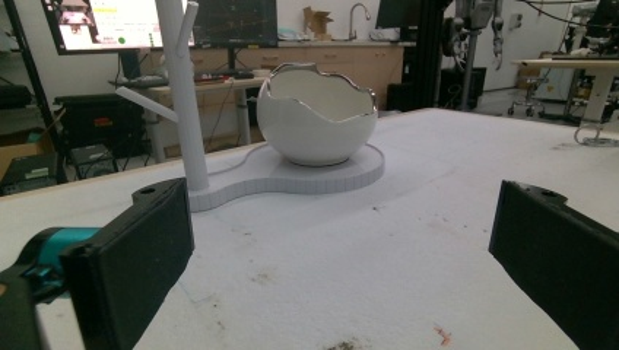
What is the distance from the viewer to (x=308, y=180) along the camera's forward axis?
0.319 m

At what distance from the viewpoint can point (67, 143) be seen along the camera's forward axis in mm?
2262

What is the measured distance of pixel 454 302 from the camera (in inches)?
7.10

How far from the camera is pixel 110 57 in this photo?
2.400 m

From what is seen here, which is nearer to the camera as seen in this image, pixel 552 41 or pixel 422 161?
pixel 422 161

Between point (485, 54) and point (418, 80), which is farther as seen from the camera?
point (485, 54)

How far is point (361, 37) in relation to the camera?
331.1cm

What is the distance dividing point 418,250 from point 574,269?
169 millimetres

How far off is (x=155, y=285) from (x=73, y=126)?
2729 mm

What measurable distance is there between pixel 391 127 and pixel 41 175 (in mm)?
1310

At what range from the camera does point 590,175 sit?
1.160ft

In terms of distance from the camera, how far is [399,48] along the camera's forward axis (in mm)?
3396

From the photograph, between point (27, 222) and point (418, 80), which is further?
point (418, 80)

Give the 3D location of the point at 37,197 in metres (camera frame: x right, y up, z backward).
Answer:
(-0.279, -0.023, -0.321)

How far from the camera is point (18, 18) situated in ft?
6.106

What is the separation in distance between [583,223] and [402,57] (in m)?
3.769

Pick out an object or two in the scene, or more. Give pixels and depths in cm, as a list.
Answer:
- bowl [317, 115]: 30.4 cm

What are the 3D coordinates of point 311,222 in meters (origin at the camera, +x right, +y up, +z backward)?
(0.002, -0.040, -0.268)
